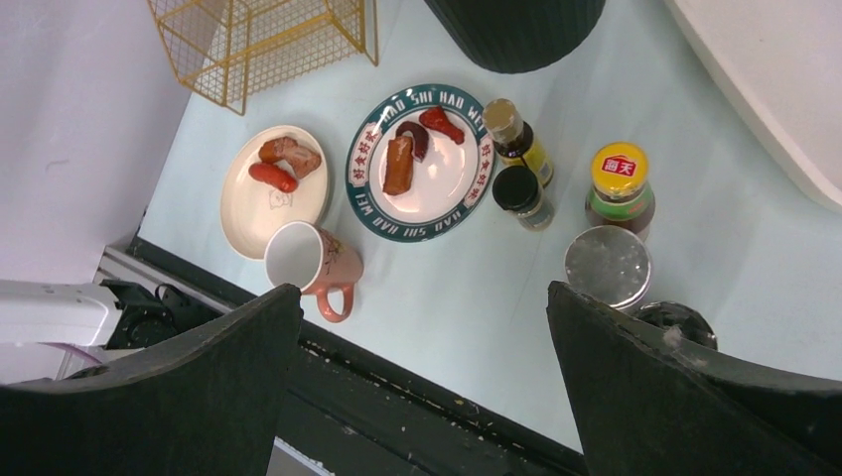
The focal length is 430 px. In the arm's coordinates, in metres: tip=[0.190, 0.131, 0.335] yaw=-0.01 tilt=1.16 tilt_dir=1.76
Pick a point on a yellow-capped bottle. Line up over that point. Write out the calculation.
Yellow-capped bottle: pixel (518, 148)
Where the gripper would land: (558, 323)
Gap right in the picture ≈ -0.007 m
Gap up in the picture ≈ 0.147 m
Picture right, in the arm's axes = (cos(yaw), sin(yaw)) = (cos(-0.01), sin(-0.01)) = (1.000, -0.010)
Picture up, in the arm's axes = (-sin(yaw), cos(yaw)) = (0.010, 1.000)
Move = gap right × picture right + gap up × picture up = -0.007 × (1.000, -0.010) + 0.147 × (0.010, 1.000) = (-0.006, 0.147) m
Target = tip + move = (0.190, 0.131) + (-0.006, 0.147) = (0.184, 0.278) m
Distance to move = √((-0.006)² + 0.147²) = 0.147 m
Already lined up (within 0.02 m)? 0.147 ≥ 0.02, so no
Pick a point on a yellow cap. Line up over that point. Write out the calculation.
Yellow cap: pixel (621, 164)
Where the gripper would land: (558, 323)
Gap right in the picture ≈ 0.070 m
Gap up in the picture ≈ 0.087 m
Picture right, in the arm's axes = (cos(yaw), sin(yaw)) = (cos(-0.01), sin(-0.01)) = (1.000, -0.010)
Picture up, in the arm's axes = (-sin(yaw), cos(yaw)) = (0.010, 1.000)
Move = gap right × picture right + gap up × picture up = 0.070 × (1.000, -0.010) + 0.087 × (0.010, 1.000) = (0.071, 0.086) m
Target = tip + move = (0.190, 0.131) + (0.071, 0.086) = (0.261, 0.217) m
Distance to move = √(0.071² + 0.086²) = 0.112 m
Already lined up (within 0.02 m)? 0.112 ≥ 0.02, so no
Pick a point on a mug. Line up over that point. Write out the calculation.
Mug: pixel (308, 258)
Where the gripper would land: (558, 323)
Gap right in the picture ≈ -0.266 m
Gap up in the picture ≈ 0.076 m
Picture right, in the arm's axes = (cos(yaw), sin(yaw)) = (cos(-0.01), sin(-0.01)) = (1.000, -0.010)
Picture up, in the arm's axes = (-sin(yaw), cos(yaw)) = (0.010, 1.000)
Move = gap right × picture right + gap up × picture up = -0.266 × (1.000, -0.010) + 0.076 × (0.010, 1.000) = (-0.265, 0.079) m
Target = tip + move = (0.190, 0.131) + (-0.265, 0.079) = (-0.075, 0.210) m
Distance to move = √((-0.265)² + 0.079²) = 0.277 m
Already lined up (within 0.02 m)? 0.277 ≥ 0.02, so no
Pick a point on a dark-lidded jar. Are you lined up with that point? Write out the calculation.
Dark-lidded jar: pixel (515, 188)
Where the gripper would land: (558, 323)
Gap right in the picture ≈ -0.013 m
Gap up in the picture ≈ 0.112 m
Picture right, in the arm's axes = (cos(yaw), sin(yaw)) = (cos(-0.01), sin(-0.01)) = (1.000, -0.010)
Picture up, in the arm's axes = (-sin(yaw), cos(yaw)) = (0.010, 1.000)
Move = gap right × picture right + gap up × picture up = -0.013 × (1.000, -0.010) + 0.112 × (0.010, 1.000) = (-0.012, 0.112) m
Target = tip + move = (0.190, 0.131) + (-0.012, 0.112) = (0.178, 0.243) m
Distance to move = √((-0.012)² + 0.112²) = 0.113 m
Lined up (within 0.02 m)? 0.113 ≥ 0.02, so no
